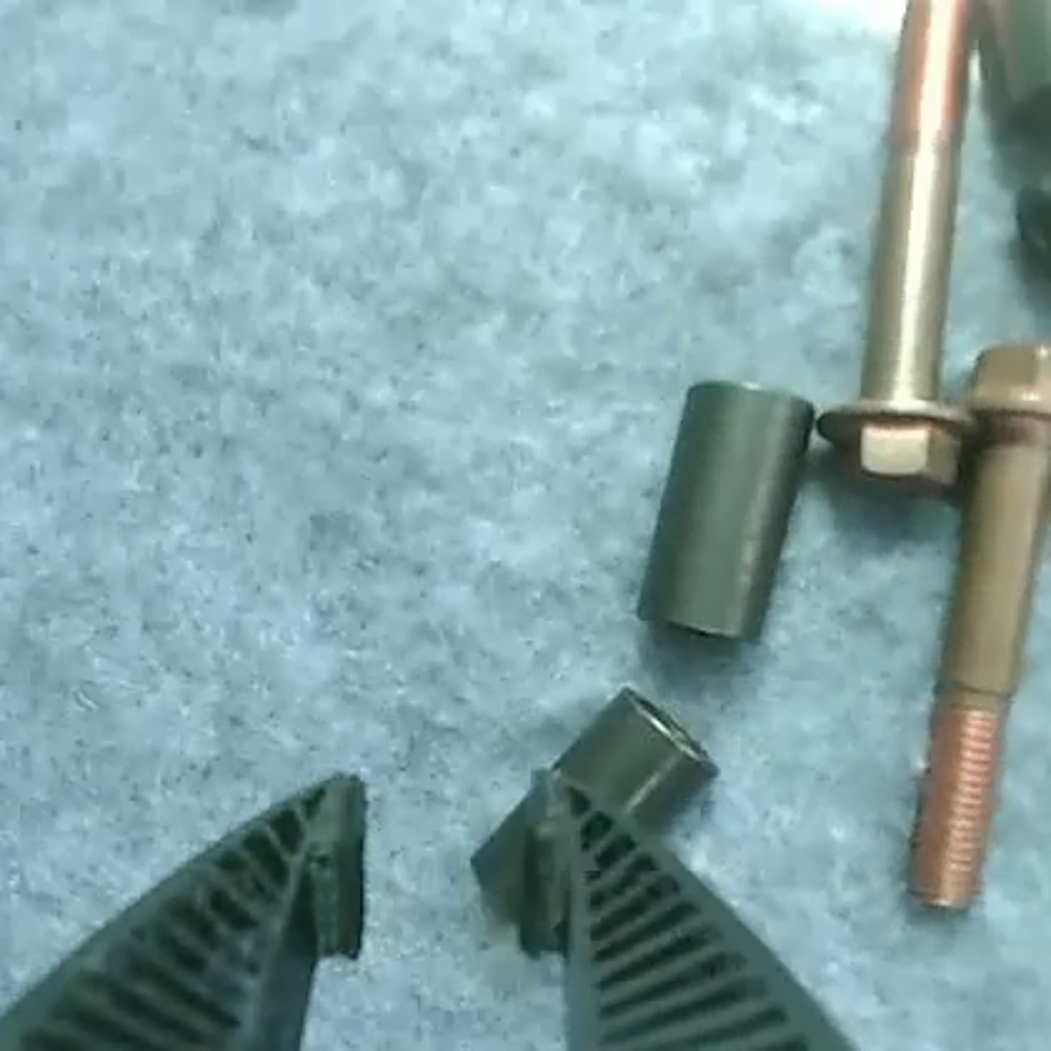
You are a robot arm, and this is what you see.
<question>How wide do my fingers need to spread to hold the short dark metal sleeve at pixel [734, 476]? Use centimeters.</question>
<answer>1.6cm.</answer>
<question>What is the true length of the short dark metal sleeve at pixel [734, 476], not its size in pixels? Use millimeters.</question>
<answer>33mm.</answer>
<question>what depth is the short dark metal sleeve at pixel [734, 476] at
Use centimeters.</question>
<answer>14.9cm.</answer>
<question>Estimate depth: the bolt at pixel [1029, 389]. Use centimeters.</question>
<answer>14.1cm.</answer>
